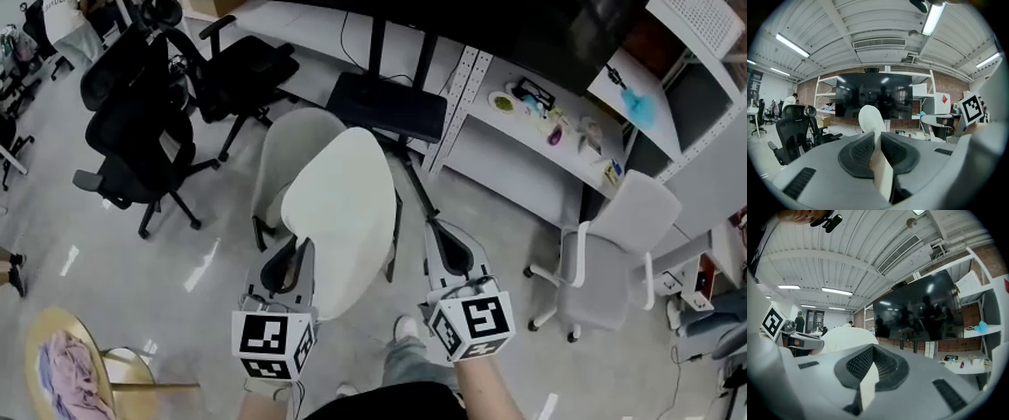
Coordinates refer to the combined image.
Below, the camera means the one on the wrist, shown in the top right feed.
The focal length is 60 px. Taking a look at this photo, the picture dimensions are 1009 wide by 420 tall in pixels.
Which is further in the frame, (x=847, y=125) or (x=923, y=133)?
(x=847, y=125)

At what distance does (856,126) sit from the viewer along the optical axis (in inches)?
66.17

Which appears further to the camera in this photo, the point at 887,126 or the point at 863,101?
the point at 887,126

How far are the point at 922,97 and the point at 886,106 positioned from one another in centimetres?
88.0

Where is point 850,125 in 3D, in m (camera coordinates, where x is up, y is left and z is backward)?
(-0.658, 0.779, -1.658)

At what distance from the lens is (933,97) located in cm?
98.1

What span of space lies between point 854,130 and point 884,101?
3.532ft

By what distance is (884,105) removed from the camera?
2.826 feet

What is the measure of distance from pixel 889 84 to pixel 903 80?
0.757 ft

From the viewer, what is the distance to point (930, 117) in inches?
5.58

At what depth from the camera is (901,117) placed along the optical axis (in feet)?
2.837

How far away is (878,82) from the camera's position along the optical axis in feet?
2.822

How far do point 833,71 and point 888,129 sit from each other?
2.760 m

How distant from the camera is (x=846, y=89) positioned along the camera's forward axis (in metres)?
0.853

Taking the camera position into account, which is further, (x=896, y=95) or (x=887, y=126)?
(x=887, y=126)

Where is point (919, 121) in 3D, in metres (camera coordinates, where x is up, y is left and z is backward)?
(-0.531, -1.201, -1.540)

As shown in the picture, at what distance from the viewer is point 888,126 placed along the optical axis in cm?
101.6
